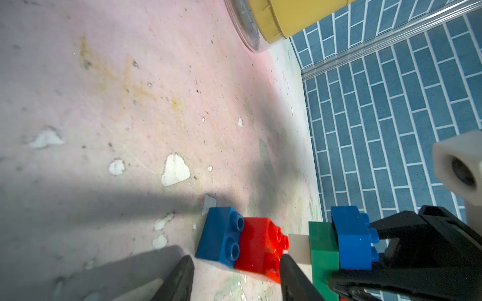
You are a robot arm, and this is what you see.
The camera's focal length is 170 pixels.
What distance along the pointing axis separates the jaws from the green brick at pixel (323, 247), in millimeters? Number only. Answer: 25
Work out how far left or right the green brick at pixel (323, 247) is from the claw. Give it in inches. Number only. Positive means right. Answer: 2.6
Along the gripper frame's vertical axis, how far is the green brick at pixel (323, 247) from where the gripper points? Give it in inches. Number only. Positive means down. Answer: 1.0
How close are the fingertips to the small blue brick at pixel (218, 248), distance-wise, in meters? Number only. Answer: 0.011
